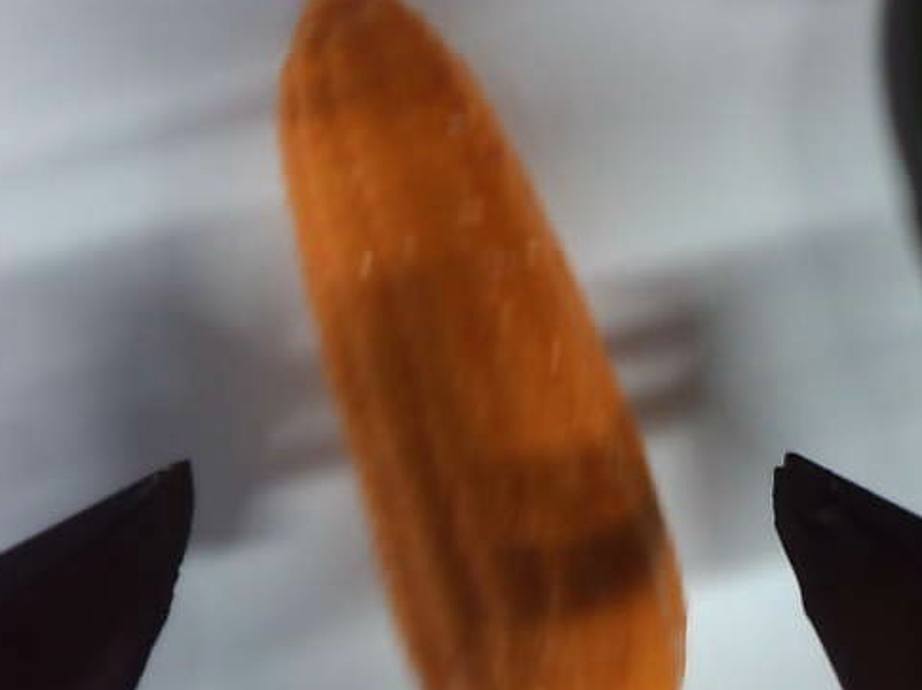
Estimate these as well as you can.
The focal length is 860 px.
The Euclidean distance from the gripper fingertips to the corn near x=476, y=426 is 11mm.
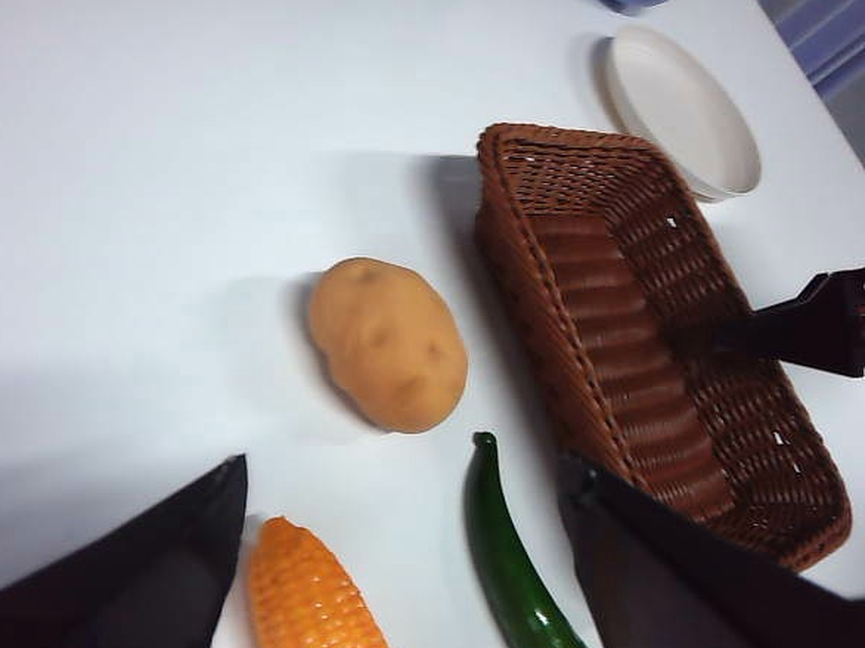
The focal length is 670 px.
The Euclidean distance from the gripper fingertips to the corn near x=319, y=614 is 141mm.
